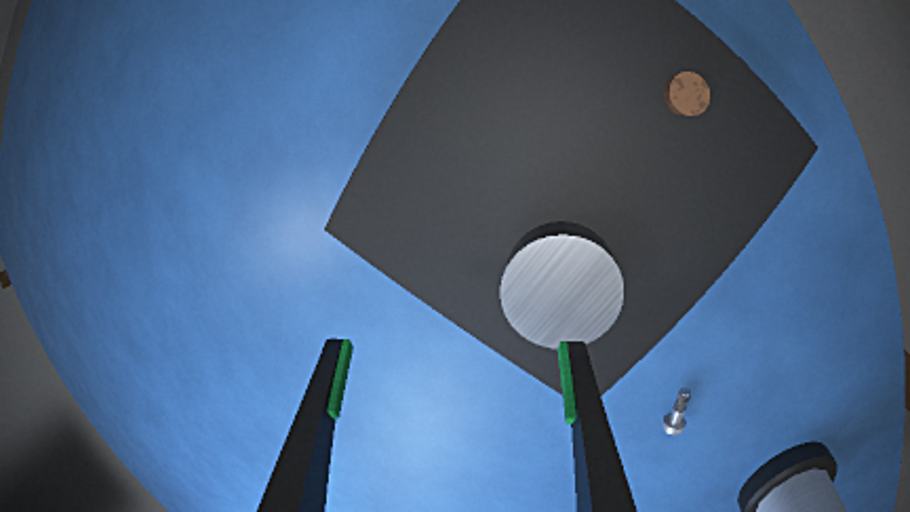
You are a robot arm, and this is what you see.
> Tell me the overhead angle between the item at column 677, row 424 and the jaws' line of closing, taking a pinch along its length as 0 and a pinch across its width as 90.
Around 89°.
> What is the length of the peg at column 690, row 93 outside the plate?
Around 0.7 cm.
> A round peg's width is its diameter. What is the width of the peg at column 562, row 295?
Around 4.3 cm.
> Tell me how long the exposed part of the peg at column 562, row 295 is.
Around 1.9 cm.
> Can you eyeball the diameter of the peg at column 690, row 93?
Around 1.5 cm.
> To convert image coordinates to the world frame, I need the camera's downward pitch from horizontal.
Around 67°.
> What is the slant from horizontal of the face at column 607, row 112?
Around 0°.
